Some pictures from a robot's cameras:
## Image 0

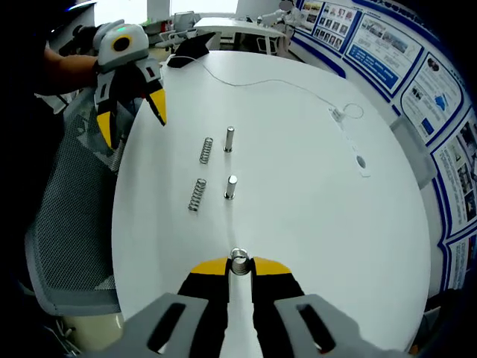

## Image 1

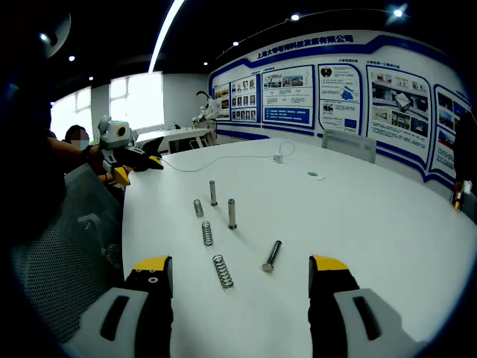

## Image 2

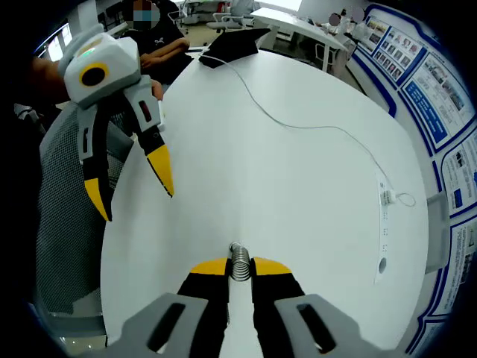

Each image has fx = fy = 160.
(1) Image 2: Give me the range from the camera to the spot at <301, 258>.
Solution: 21.9 cm.
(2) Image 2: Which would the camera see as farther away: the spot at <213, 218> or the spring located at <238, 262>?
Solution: Looks like the spot at <213, 218>.
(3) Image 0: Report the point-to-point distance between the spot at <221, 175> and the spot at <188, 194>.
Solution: Around 6.5 cm.
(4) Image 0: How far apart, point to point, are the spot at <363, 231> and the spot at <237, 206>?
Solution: My estimate is 29.0 cm.
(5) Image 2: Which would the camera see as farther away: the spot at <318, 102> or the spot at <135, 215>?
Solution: I think the spot at <318, 102>.
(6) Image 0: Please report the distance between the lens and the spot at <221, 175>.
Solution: Roughly 27.0 cm.
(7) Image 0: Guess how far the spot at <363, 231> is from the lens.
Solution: 26.2 cm.
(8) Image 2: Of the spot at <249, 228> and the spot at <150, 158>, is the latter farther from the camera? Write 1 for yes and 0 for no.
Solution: 0
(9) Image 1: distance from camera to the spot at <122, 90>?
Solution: Approximately 283.1 cm.
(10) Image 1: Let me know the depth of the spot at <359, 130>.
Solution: I'd say 151.3 cm.
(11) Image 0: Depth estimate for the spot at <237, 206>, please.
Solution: Around 25.0 cm.
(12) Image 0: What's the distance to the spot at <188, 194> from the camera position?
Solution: It's roughly 24.6 cm from the lens.
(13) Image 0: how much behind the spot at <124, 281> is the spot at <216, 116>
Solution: 16.7 cm behind.
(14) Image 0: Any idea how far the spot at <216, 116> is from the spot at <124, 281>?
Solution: Somewhere around 37.7 cm.
